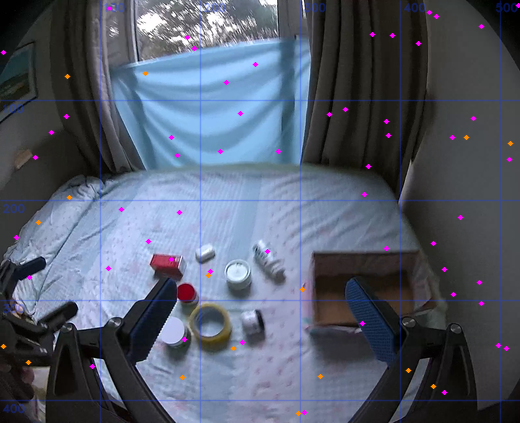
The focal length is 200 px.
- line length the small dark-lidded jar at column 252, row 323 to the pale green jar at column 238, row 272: 13.8 cm.
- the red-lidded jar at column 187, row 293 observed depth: 45.3 cm.
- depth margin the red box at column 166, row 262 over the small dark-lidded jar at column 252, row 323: 12.6 cm.
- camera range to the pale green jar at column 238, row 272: 48.9 cm.
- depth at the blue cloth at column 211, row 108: 94.4 cm.
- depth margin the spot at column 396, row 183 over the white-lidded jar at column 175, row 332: 45.0 cm.
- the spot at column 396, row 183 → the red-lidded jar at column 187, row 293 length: 102.2 cm.
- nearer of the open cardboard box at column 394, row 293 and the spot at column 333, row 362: The spot at column 333, row 362.
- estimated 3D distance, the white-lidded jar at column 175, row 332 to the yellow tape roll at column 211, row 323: 9.4 cm.
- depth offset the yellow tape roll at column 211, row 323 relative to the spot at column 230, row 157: -71.7 cm.
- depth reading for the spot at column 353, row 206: 67.1 cm.
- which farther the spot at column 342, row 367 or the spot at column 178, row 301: The spot at column 178, row 301.
